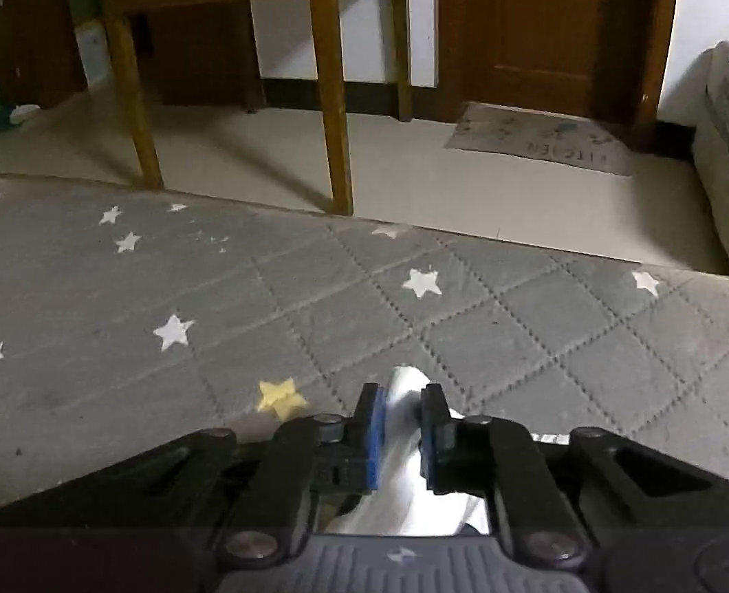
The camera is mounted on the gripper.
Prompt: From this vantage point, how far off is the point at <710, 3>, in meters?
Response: 1.254 m.

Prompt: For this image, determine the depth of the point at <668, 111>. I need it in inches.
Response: 62.6 in.

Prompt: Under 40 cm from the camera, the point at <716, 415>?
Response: Yes.

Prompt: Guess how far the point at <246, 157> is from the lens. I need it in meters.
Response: 1.879 m.

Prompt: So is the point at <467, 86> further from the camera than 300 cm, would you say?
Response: No.

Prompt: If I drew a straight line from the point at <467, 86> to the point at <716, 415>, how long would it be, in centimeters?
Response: 205.3 cm.

